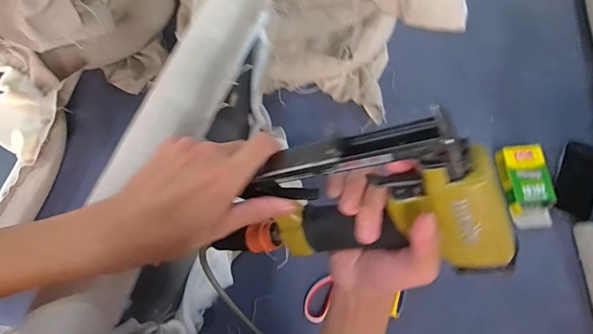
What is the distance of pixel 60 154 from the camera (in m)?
0.765

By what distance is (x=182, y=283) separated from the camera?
563 millimetres

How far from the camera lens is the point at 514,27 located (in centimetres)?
89.6

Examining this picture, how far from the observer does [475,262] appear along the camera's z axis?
11.10 inches

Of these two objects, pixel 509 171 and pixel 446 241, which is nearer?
pixel 446 241

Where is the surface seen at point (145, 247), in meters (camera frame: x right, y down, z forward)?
(-0.106, 0.056, 0.263)

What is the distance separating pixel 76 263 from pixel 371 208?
0.676 ft

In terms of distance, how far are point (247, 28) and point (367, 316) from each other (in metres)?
0.327

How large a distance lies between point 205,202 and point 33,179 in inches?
25.37

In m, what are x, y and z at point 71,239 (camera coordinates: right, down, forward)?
(-0.154, 0.049, 0.255)

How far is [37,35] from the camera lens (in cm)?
65.0

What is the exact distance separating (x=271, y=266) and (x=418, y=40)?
61.2cm

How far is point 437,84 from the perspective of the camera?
2.997 feet

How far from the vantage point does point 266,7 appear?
1.545ft

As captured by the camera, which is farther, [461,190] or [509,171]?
[509,171]

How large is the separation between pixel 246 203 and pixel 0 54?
0.773 meters

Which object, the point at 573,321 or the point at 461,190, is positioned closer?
the point at 461,190

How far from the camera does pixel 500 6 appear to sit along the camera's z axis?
2.982 feet

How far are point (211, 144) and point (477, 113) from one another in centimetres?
75.9

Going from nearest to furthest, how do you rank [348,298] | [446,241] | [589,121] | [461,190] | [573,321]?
[461,190] < [446,241] < [348,298] < [573,321] < [589,121]

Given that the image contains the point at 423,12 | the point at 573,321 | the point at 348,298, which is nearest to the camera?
the point at 348,298

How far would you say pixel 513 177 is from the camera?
0.785 m

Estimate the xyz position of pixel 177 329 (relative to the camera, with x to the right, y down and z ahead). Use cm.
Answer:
(-16.8, 22.7, 53.2)
